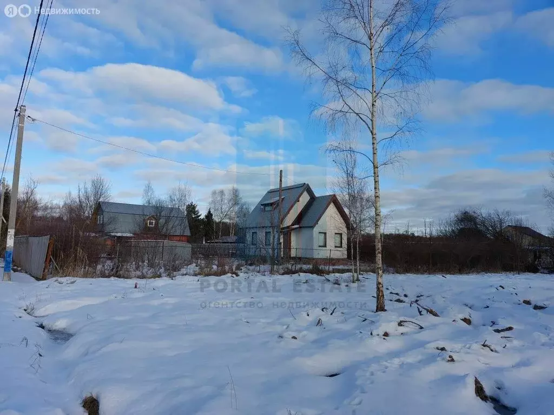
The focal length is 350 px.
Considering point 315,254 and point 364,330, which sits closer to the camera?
point 364,330

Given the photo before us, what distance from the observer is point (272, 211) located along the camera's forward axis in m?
22.3

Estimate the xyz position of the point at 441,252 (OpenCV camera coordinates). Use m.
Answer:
(9.64, 2.63, 20.73)

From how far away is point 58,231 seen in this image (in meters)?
14.3

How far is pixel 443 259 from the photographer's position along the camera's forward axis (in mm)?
20688

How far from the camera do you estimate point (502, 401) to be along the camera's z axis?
3.70m

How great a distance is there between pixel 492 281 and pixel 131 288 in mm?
12401

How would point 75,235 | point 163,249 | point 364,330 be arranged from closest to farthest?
point 364,330
point 75,235
point 163,249

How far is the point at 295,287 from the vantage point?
36.9 feet

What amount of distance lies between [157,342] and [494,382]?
4414 millimetres

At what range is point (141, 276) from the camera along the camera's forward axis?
13.8m

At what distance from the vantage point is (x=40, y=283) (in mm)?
11734

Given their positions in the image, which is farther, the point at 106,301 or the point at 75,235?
the point at 75,235

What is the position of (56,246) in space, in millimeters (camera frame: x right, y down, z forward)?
(-8448, 1493, 13578)

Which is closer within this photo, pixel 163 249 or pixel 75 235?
pixel 75 235

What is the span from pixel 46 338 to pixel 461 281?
1262 cm

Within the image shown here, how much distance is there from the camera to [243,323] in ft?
21.4

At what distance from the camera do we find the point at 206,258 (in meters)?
20.2

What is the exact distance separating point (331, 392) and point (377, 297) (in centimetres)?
359

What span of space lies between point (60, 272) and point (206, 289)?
621cm

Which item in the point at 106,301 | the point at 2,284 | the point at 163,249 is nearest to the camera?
the point at 106,301

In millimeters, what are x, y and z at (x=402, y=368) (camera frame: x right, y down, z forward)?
(1504, 1929, 4254)

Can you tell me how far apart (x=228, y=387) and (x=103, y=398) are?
125cm
